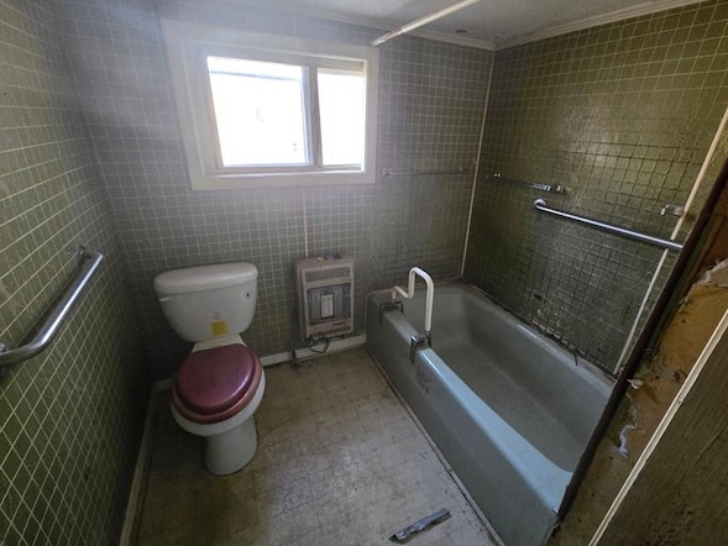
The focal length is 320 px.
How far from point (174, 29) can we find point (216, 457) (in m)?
1.90

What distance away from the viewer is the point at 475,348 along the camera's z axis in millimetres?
2266

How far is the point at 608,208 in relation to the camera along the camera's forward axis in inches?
60.9

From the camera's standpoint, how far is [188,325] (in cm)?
167

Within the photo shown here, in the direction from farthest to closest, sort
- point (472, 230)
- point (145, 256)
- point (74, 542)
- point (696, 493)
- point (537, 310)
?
1. point (472, 230)
2. point (537, 310)
3. point (145, 256)
4. point (74, 542)
5. point (696, 493)

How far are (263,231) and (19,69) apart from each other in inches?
41.6

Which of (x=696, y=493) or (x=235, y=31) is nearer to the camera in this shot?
(x=696, y=493)

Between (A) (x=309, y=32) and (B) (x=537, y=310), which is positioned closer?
(A) (x=309, y=32)

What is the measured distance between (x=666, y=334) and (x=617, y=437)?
27 cm

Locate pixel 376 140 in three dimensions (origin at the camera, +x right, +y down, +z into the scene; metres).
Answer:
(0.08, -0.79, 1.93)

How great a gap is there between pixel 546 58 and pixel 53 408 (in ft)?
8.32

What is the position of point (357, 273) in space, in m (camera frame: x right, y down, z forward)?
(-0.04, 0.00, 2.22)

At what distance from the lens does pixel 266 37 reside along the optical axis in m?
1.57

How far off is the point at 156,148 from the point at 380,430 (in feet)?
5.90

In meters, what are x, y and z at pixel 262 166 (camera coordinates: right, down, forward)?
(-0.55, -0.59, 1.80)

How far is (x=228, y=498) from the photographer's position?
1433 mm

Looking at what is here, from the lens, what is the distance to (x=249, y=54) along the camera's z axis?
1.61 meters

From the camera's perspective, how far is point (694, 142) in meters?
1.23

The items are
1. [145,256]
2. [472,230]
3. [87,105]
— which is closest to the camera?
[87,105]

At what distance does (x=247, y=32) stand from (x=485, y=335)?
7.19ft

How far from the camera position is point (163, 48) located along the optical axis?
1440 millimetres

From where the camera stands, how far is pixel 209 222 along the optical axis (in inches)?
69.1

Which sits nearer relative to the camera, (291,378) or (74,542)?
(74,542)
